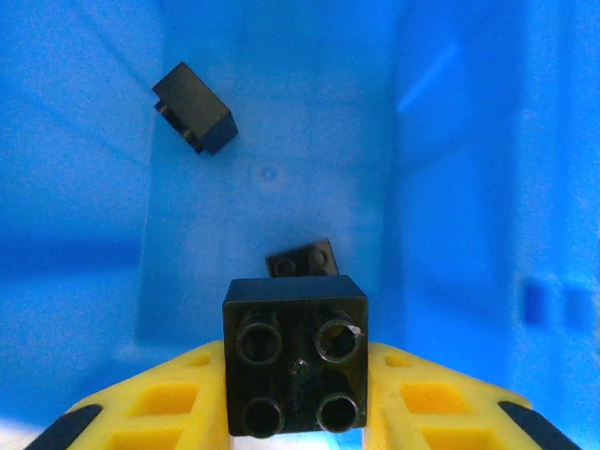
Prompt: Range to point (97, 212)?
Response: ~6.0in

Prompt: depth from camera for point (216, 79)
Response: ~7.8in

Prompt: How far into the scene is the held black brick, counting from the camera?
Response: ~3.0in

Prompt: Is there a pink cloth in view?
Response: no

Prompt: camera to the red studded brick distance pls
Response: no red studded brick in this image

